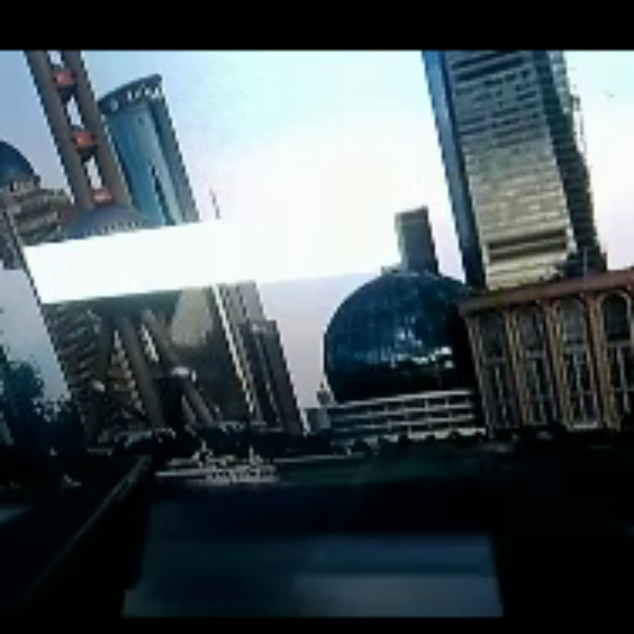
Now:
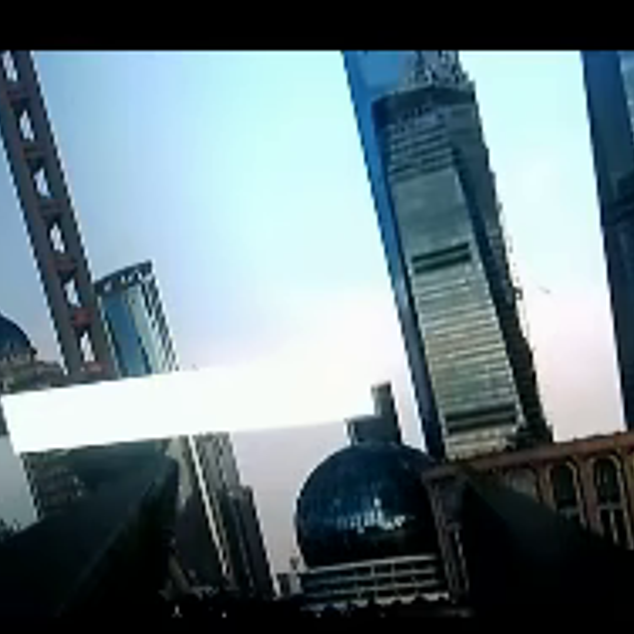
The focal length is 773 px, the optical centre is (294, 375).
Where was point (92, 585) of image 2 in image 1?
on the gripper
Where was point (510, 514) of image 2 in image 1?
on the gripper
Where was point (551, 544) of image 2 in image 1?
on the gripper
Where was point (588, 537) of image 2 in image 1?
on the gripper
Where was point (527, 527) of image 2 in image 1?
on the gripper
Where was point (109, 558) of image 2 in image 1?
on the gripper
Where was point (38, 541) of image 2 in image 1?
on the gripper
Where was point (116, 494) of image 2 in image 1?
on the gripper
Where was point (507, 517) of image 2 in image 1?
on the gripper
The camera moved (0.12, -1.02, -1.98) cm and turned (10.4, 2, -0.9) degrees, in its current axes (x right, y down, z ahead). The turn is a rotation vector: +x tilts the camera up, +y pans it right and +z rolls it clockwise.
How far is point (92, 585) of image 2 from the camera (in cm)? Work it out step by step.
Same point in image 1: it moves with the camera, so can't triangulate
Depth by eye ≈ 12.0 cm
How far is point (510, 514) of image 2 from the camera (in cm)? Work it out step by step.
Same point in image 1: it moves with the camera, so can't triangulate
Depth by eye ≈ 13.7 cm
